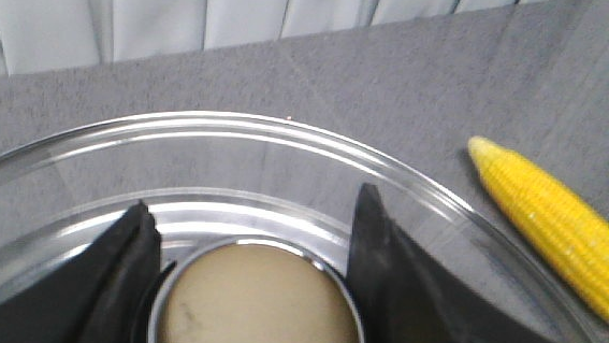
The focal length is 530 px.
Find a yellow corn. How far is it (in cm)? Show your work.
Pixel: (560, 224)
Endpoints: (529, 239), (576, 195)
Size in the image = √((576 - 529)² + (239 - 195)²) = 64 px
Physical size ≈ 4.9 cm
Depth = focal length × physical size / size in the image = 530 × 4.9 / 64 = 40.6 cm
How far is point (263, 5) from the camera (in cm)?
55.6
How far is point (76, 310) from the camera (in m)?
0.08
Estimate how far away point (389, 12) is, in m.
0.65
